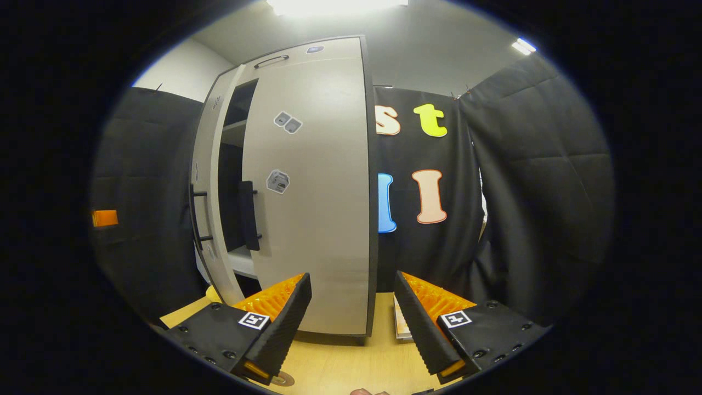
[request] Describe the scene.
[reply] A wide fisheye view shows a tall pale cabinet-like object with dark handles, with one door partly open, standing on a light wooden surface. Black fabric hangs around it, with colourful cut-out letters on the cloth behind. Two gripper jaws with orange inner pads and square markers reach in from the bottom.
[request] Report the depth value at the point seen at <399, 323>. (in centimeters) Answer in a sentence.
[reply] The distance between the lens and the point seen at <399, 323> is 42.6 cm.
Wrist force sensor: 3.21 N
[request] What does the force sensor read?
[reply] The wrist force sensor reads 3.21 N.
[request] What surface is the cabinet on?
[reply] A light wooden tabletop
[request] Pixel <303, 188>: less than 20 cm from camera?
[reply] Nope.
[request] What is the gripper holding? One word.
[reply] Nothing
